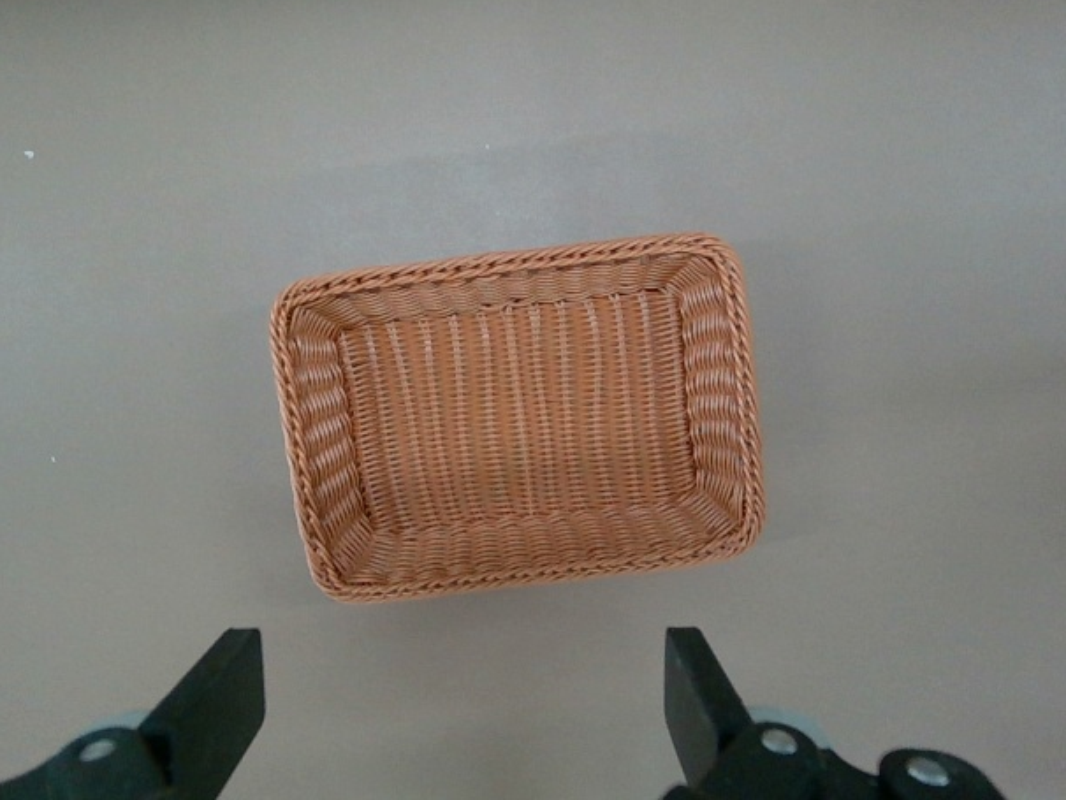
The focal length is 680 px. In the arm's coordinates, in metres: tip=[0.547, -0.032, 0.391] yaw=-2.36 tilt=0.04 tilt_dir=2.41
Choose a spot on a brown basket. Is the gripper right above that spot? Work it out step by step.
Brown basket: at (509, 417)
Going straight down, the gripper lands at: (495, 403)
Offset right in the image ≈ 0.011 m
Offset up in the image ≈ -0.012 m
Image right, in the arm's axes = (cos(yaw), sin(yaw)) = (cos(-2.36), sin(-2.36)) = (-0.710, -0.704)
Image up, in the arm's axes = (-sin(yaw), cos(yaw)) = (0.704, -0.710)
Move = offset right · image right + offset up · image up = 0.011 · (-0.710, -0.704) + (-0.012) · (0.704, -0.710) = (-0.016, 0.001) m
Goal = tip + move = (0.547, -0.032) + (-0.016, 0.001) = (0.531, -0.031) m
Length of the move = √((-0.016)² + 0.001²) = 0.016 m
Lined up (within 0.02 m)? 0.016 < 0.02, so yes
